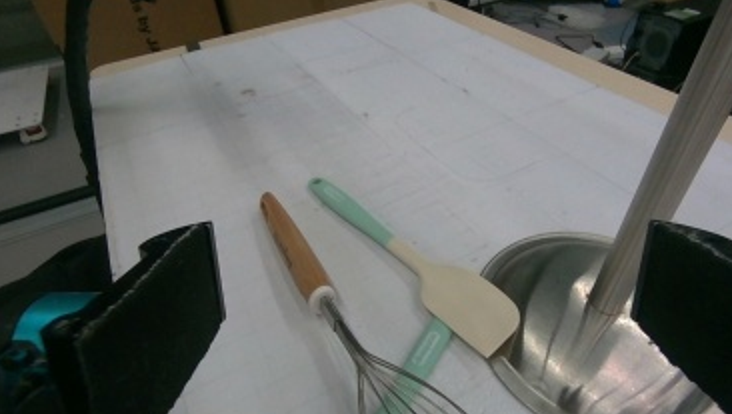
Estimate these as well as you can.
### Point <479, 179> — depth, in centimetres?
About 37cm.

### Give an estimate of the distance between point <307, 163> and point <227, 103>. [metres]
About 0.17m.

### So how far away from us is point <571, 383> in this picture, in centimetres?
About 22cm.

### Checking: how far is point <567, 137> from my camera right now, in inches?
About 16in.

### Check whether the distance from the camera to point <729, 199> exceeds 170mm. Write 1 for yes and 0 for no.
1

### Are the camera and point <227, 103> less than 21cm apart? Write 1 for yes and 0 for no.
0

